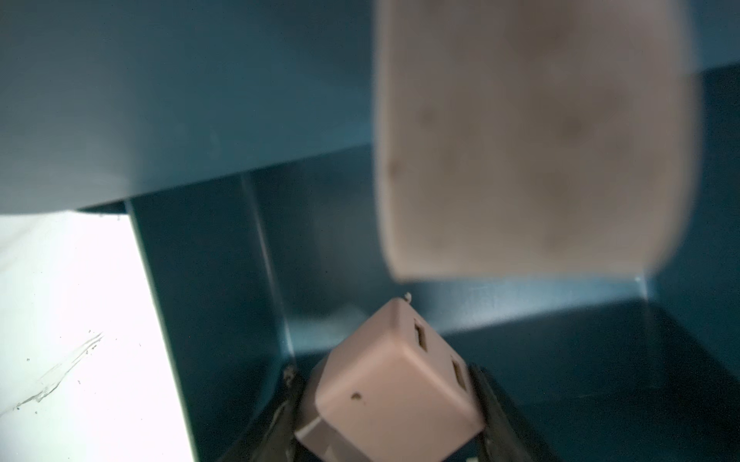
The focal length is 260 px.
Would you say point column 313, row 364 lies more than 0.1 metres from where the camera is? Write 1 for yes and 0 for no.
1
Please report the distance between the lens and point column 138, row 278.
Estimated at 0.223 metres.
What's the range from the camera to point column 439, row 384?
Point column 439, row 384 sits about 0.074 metres away.
